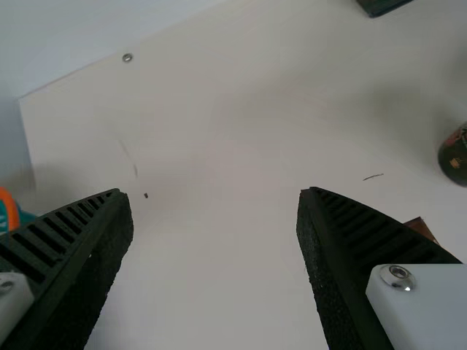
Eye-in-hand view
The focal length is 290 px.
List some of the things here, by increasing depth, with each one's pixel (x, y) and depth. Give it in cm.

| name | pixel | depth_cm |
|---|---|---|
| orange and teal object | [12, 216] | 28.0 |
| dark green can | [452, 153] | 28.3 |

